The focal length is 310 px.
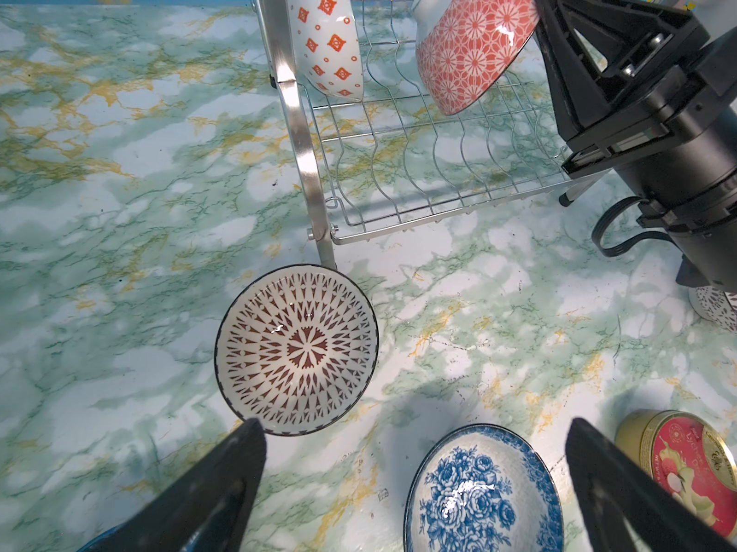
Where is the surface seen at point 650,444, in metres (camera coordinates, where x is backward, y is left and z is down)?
(-0.256, -0.255, 0.144)

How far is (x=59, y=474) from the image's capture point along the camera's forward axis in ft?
0.863

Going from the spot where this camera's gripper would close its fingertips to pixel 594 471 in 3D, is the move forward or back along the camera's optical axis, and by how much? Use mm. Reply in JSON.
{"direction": "back", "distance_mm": 21}

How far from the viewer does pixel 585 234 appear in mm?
360

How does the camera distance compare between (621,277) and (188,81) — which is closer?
(621,277)

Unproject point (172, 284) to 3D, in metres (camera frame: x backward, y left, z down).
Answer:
(-0.307, 0.174, 0.005)

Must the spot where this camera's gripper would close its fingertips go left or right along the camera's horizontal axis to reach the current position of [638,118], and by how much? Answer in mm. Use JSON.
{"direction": "right", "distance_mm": 112}

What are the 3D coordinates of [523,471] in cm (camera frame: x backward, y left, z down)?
(-24.6, -12.8, 14.9)

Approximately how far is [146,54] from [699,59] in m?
0.499

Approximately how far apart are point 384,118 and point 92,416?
1.258 feet

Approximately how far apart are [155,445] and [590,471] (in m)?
0.302

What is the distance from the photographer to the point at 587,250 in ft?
1.162

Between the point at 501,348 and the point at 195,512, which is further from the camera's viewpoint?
the point at 501,348

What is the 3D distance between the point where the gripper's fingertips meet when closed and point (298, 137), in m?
0.164

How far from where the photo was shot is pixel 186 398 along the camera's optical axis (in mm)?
281

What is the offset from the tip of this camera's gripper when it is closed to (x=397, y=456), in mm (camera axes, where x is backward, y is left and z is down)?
(-181, -14, 102)

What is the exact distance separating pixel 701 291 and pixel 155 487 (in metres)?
0.581

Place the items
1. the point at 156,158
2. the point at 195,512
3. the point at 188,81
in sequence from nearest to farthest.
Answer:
the point at 195,512 → the point at 156,158 → the point at 188,81

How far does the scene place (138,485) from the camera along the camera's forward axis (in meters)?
0.263

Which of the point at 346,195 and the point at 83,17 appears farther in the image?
the point at 83,17

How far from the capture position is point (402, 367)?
0.982ft

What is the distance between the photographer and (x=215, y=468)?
82 millimetres

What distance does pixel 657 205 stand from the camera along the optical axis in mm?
155

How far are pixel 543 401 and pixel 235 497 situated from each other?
0.303 meters

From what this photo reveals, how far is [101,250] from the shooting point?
31.1 centimetres

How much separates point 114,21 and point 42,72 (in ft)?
0.307

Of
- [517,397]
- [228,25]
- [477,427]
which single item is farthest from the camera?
[228,25]
